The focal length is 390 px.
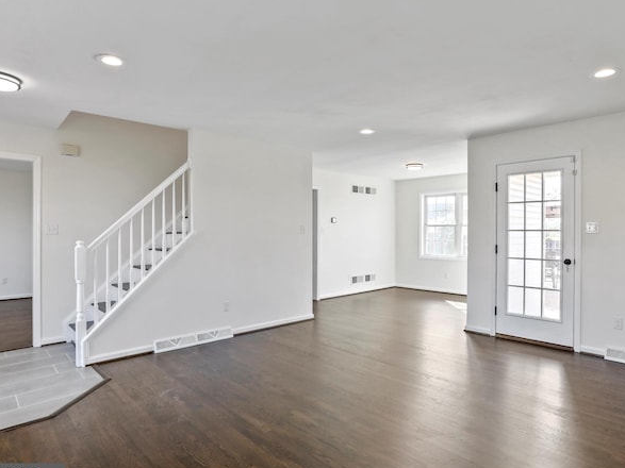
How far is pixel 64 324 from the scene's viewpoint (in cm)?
476

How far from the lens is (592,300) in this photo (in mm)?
4123

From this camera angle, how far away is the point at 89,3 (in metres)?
2.11

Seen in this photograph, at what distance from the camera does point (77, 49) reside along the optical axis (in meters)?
2.65

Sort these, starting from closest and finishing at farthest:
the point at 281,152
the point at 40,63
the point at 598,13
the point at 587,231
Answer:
the point at 598,13
the point at 40,63
the point at 587,231
the point at 281,152

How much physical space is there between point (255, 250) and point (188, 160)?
1.44m

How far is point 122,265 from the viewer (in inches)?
207

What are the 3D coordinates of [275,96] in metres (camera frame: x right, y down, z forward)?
(-0.34, -1.25, 3.55)

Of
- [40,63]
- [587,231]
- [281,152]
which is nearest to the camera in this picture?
[40,63]

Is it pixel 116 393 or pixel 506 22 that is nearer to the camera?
pixel 506 22

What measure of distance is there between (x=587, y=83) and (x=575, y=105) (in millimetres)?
628

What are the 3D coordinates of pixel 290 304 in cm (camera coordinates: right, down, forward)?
(-33, 104, 575)

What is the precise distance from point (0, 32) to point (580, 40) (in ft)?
11.8

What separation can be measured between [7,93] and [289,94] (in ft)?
8.11

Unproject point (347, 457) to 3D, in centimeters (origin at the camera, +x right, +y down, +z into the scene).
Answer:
(21, 132, 229)

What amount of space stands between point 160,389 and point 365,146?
157 inches

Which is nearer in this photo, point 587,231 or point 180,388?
point 180,388

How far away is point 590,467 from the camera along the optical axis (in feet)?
7.03

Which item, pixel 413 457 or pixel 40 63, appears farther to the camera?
pixel 40 63

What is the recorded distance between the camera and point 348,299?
7.60m

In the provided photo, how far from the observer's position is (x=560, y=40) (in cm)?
244

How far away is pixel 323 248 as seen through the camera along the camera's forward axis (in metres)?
7.61

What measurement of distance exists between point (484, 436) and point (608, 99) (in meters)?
3.19
